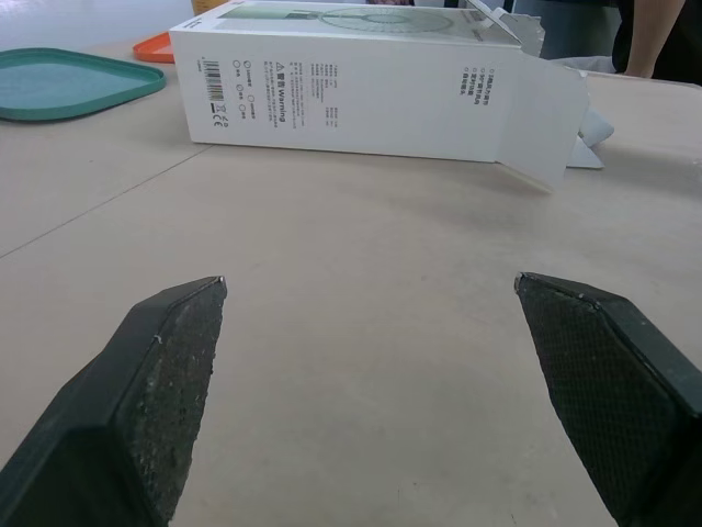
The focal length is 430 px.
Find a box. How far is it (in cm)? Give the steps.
Location: (341, 77)
Edge pixels: (174, 52), (586, 108)
Span in pixels = √((586 - 174)² + (108 - 52)²) = 416 px
Actual span ≈ 27.8 cm
Distance from the camera = focal length · actual span / span in pixels = 430 · 27.8 / 416 = 28.7 cm
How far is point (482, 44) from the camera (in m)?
0.287
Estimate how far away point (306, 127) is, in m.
0.327
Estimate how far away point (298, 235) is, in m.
0.246
